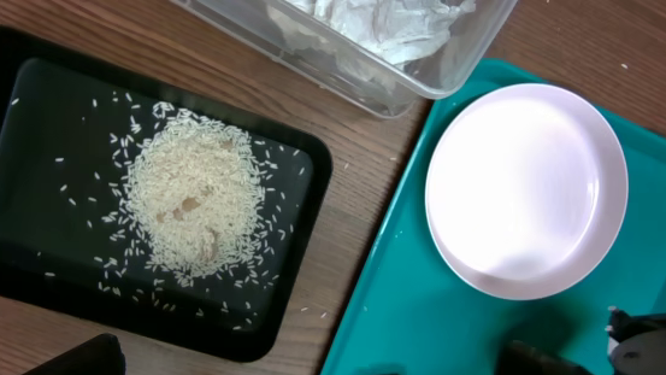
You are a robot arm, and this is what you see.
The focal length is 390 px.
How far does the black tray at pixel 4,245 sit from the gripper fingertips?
My estimate: 0.334 m.
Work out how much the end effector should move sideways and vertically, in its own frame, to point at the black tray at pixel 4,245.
Move 0.251 m to the left and 0.087 m down.
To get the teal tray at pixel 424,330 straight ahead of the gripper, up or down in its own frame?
To aim directly at the teal tray at pixel 424,330, the end effector must shift, in its own frame, down.
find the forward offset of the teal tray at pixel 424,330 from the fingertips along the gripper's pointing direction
Approximately 0.205 m.
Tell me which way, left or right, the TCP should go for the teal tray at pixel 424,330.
Easy: right.
